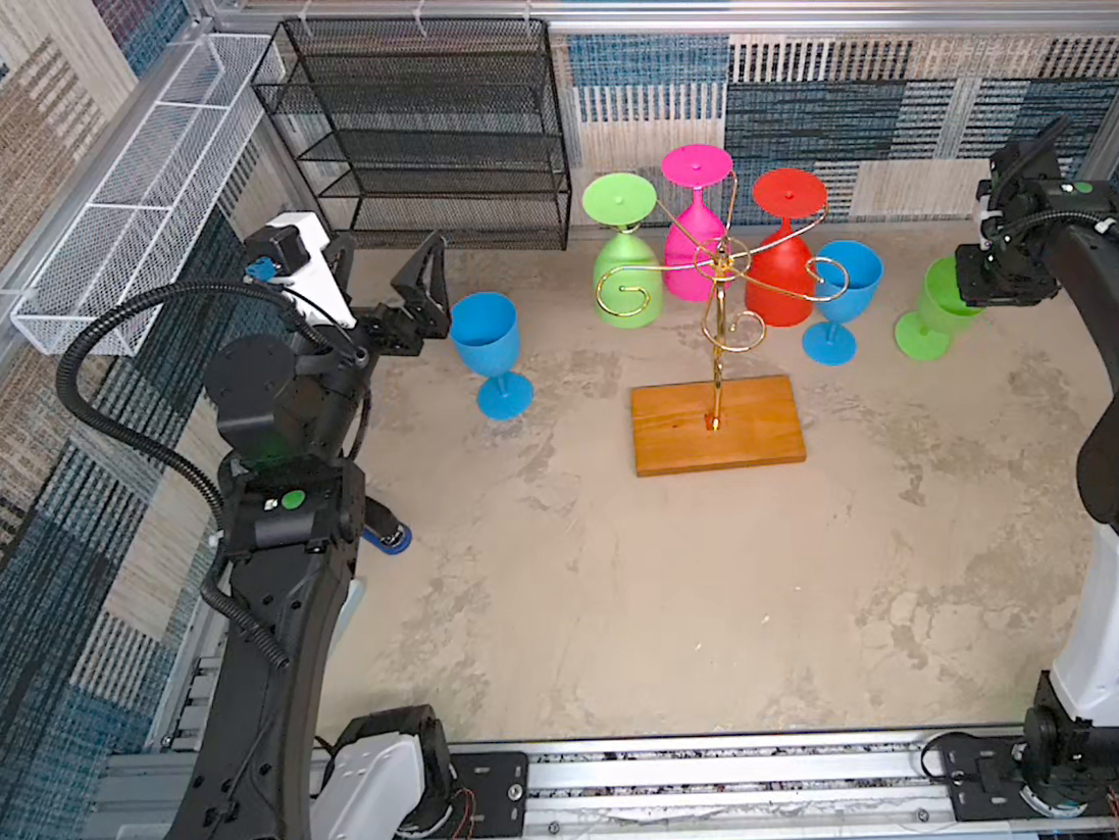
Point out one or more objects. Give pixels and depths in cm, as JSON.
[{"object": "pink wine glass", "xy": [698, 252], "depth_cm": 76.8}, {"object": "blue stapler", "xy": [382, 527], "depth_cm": 87.5}, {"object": "black mesh shelf", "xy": [403, 124], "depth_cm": 110.5}, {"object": "red wine glass", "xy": [780, 276], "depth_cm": 84.0}, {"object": "wooden rack base", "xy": [702, 424], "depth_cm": 98.9}, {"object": "aluminium base rail", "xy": [748, 822], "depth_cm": 74.0}]
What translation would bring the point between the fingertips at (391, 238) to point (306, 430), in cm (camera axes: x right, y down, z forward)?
-1.0, 14.7, -13.6
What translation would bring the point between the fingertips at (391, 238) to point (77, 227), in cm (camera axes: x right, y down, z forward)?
-29.2, -1.2, 2.0
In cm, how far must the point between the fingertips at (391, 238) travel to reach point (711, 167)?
33.0
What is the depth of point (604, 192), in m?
0.80
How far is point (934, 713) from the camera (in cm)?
79.6
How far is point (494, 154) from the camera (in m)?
1.15
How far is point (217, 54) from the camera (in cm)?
92.7
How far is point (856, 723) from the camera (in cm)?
79.3
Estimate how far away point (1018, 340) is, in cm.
107.2
